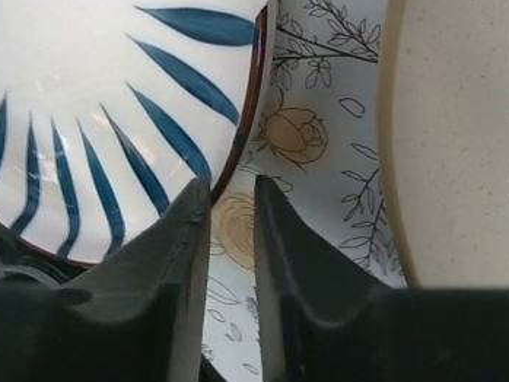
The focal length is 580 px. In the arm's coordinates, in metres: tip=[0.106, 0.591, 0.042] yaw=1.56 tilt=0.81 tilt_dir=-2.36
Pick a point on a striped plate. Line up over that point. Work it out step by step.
Striped plate: at (31, 10)
Where the gripper would land: (273, 167)
Gap right in the picture: about -0.093 m
Gap up in the picture: about 0.037 m
Picture right, in the arm's axes = (cos(yaw), sin(yaw)) = (cos(1.56), sin(1.56)) = (0.011, 1.000)
Picture up, in the arm's axes = (-sin(yaw), cos(yaw)) = (-1.000, 0.011)
Move = gap right * picture right + gap up * picture up = -0.093 * (0.011, 1.000) + 0.037 * (-1.000, 0.011) = (-0.038, -0.093) m
New position = tip + move = (0.106, 0.591) + (-0.038, -0.093) = (0.068, 0.498) m
Distance to move = sqrt((-0.038)^2 + (-0.093)^2) = 0.100 m
Lined up to begin with (within 0.02 m)? 0.100 >= 0.02, so no
